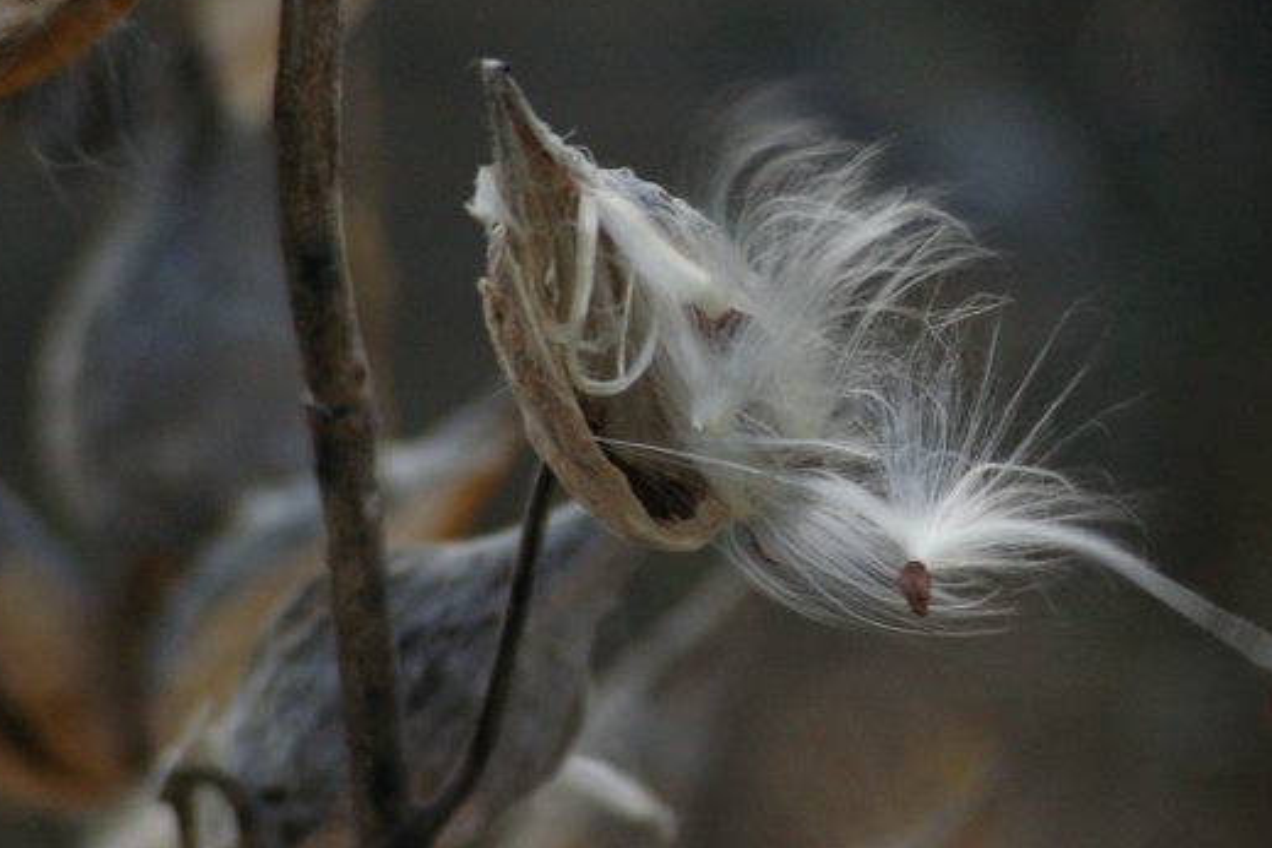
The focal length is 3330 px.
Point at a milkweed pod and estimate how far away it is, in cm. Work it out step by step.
Position in the image: (577, 332)
Edges: (484, 67), (655, 547)
Size in pixels = √((655 - 484)² + (547 - 67)²) = 510 px
Physical size ≈ 6.6 cm
Depth = focal length × physical size / size in pixels = 3330 × 6.6 / 510 = 43.1 cm
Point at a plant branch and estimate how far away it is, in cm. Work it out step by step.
Position in the image: (498, 670)
Edges: (425, 846), (547, 469)
Size in pixels = √((547 - 425)² + (846 - 469)²) = 396 px
Physical size ≈ 5.6 cm
Depth = focal length × physical size / size in pixels = 3330 × 5.6 / 396 = 47.1 cm
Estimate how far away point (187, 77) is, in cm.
67.4
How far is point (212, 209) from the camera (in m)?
0.67
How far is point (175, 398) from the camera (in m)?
0.66
